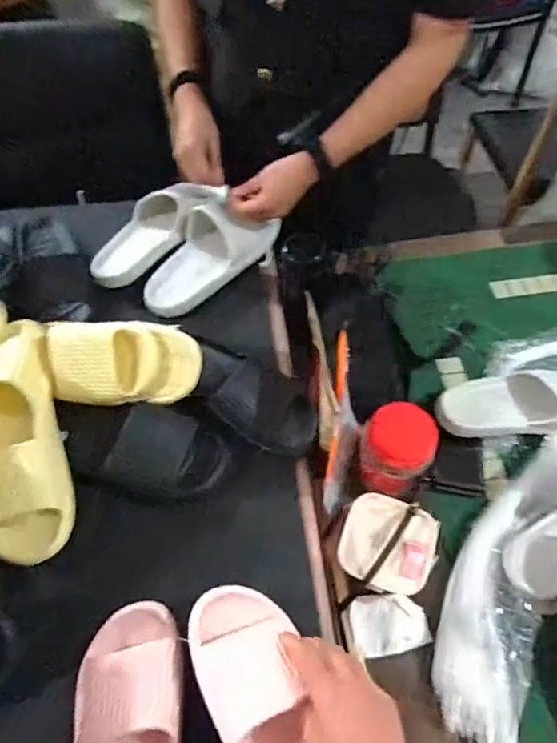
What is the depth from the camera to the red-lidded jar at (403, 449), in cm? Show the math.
Opposite edges: (399, 401), (399, 498)
True size across the view: about 13.0 cm
Apparent size = 498 - 401 = 97 px
Focal length: about 520 px
Distance from the camera = focal length * true size / apparent size = 520 * 13.0 / 97 = 69.7 cm
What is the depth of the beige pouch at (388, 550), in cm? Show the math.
Opposite edges: (340, 532), (435, 559)
True size across the view: about 12.6 cm
Apparent size = sqrt((435 - 340)^2 + (559 - 532)^2) = 99 px
Distance from the camera = focal length * true size / apparent size = 520 * 12.6 / 99 = 66.2 cm
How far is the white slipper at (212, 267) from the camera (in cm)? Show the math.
Opposite edges: (228, 210), (160, 317)
True size across the view: about 20.3 cm
Apparent size = sqrt((228 - 160)^2 + (317 - 210)^2) = 127 px
Distance from the camera = focal length * true size / apparent size = 520 * 20.3 / 127 = 83.1 cm
